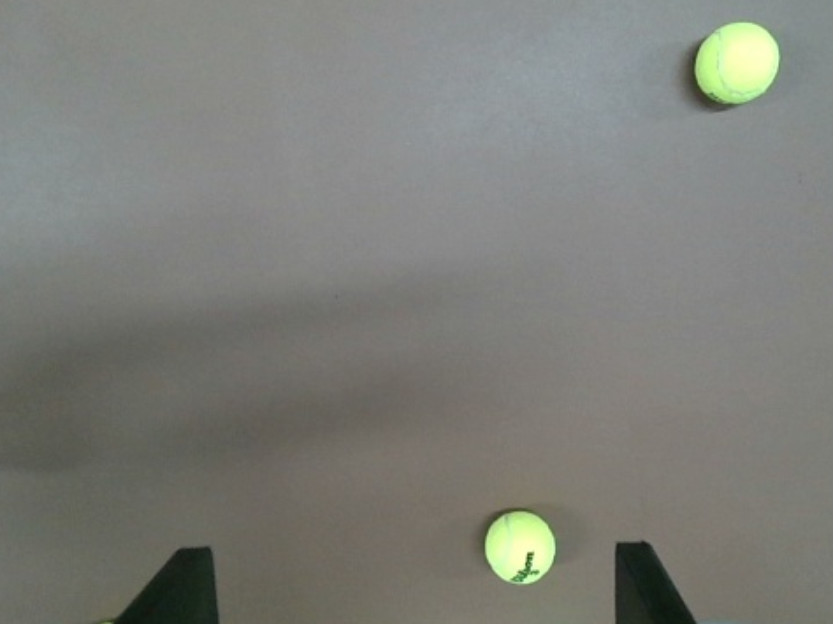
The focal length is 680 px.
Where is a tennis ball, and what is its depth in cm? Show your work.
Position in the image: (735, 58)
Endpoints: (696, 63), (777, 63)
Size in pixels = 777 - 696 = 81 px
True size ≈ 6.4 cm
Distance from the camera = focal length × true size / size in pixels = 680 × 6.4 / 81 = 53.7 cm
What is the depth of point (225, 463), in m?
0.68
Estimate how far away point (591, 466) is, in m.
0.68
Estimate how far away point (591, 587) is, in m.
0.70
